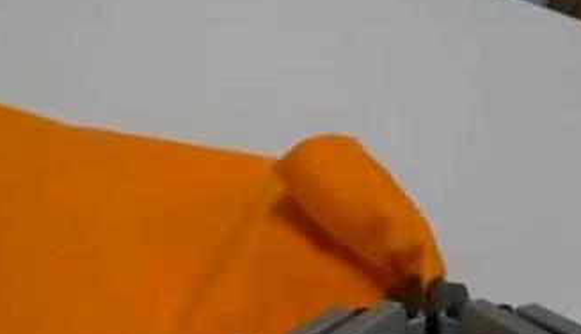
Question: Which one is deeper in the image, the T-shirt near x=89, y=263 or the point at x=180, y=135?
Answer: the point at x=180, y=135

Question: Report the point-to-point distance between the point at x=493, y=247 and the T-shirt near x=89, y=263. A rough figure will do. Don't use digits.
Answer: twenty-two centimetres

Question: the point at x=368, y=25 further than 61 centimetres from cam
Answer: no

Question: Need depth of the point at x=119, y=182 from the camera. A rough figure will do. Don't use digits.
Answer: twenty-nine centimetres

Question: Need depth of the point at x=493, y=247 from the camera. A rough figure will do. Don't use digits.
Answer: thirty-four centimetres

Question: Depth of the point at x=430, y=95 minus depth of the point at x=366, y=183? A rough figure will do. Don't use digits.
Answer: fourteen centimetres

